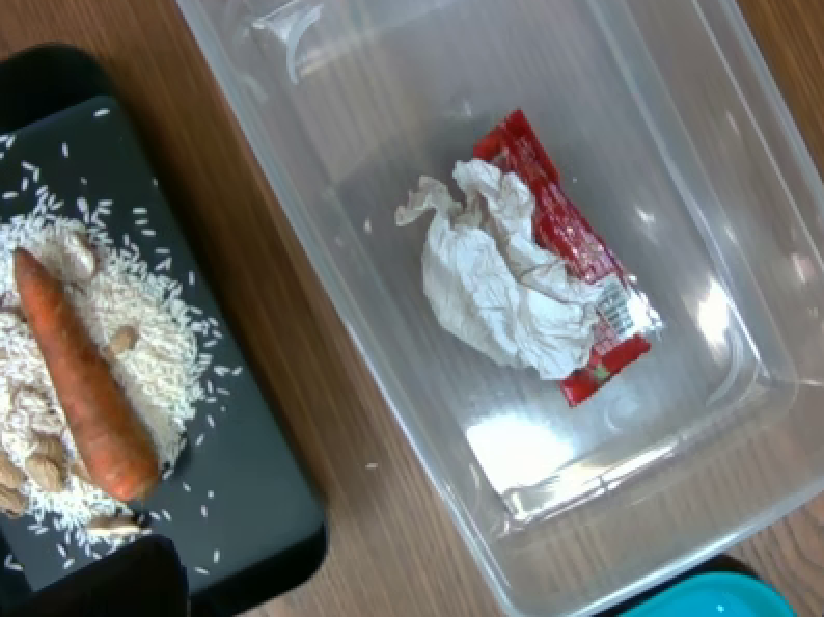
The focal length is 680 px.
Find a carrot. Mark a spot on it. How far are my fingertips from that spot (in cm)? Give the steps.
Where the fingertips would meet: pixel (502, 575), depth ≈ 9.5 cm
Carrot: pixel (113, 437), depth ≈ 31.4 cm
Ahead = object depth - fingertip depth = 31.4 - 9.5 = 21.9 cm
Right of the fingertips ≈ -18.5 cm
Down from the fingertips ≈ 1.4 cm
Total distance = √(ahead² + right² + down²) = √(21.9² + (-18.5)² + 1.4²) = 28.7 cm
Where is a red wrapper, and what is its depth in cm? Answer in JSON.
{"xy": [509, 148], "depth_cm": 30.4}
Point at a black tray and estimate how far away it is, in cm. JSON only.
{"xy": [38, 98], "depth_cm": 32.0}
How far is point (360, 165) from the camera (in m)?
0.346
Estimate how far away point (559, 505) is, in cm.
36.3
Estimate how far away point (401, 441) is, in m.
0.355
